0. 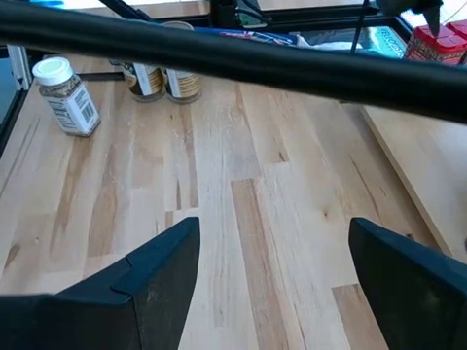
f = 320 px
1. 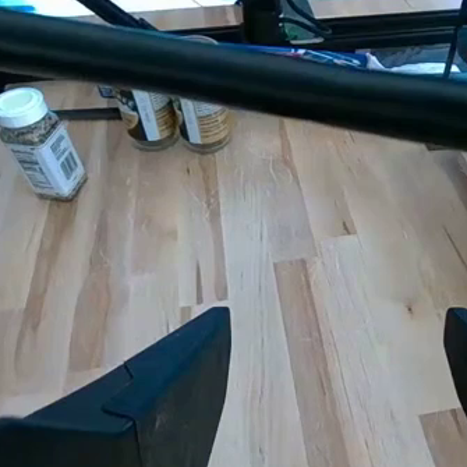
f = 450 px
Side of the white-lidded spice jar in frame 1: left.
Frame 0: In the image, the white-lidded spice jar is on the left.
